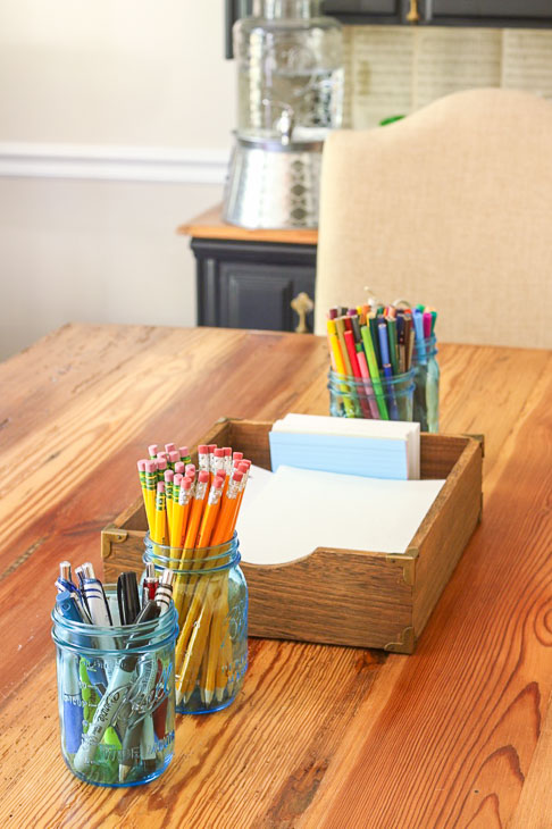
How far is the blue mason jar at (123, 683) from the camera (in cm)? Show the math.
Opposite edges: (114, 626), (114, 788)
Actual span parallel to the image plane ≈ 12.3 cm
Span in the image = 788 − 626 = 162 px
Focal length ≈ 2140 px
Depth = focal length × actual span / span in the image = 2140 × 12.3 / 162 = 162.5 cm
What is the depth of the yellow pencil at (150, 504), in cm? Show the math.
Opposite edges: (150, 459), (150, 537)
Actual span parallel to the image plane ≈ 6.3 cm
Span in the image = 537 − 459 = 78 px
Depth = focal length × actual span / span in the image = 2140 × 6.3 / 78 = 172.8 cm
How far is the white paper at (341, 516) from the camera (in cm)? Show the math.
Opposite edges: (239, 515), (419, 529)
Actual span parallel to the image plane ≈ 17.2 cm
Span in the image = √((419 − 239)² + (529 − 515)²) = 181 px
Depth = focal length × actual span / span in the image = 2140 × 17.2 / 181 = 203.4 cm
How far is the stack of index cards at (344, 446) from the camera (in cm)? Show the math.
Opposite edges: (268, 441), (420, 452)
Actual span parallel to the image plane ≈ 15.1 cm
Span in the image = √((420 − 268)² + (452 − 441)²) = 152 px
Depth = focal length × actual span / span in the image = 2140 × 15.1 / 152 = 212.6 cm
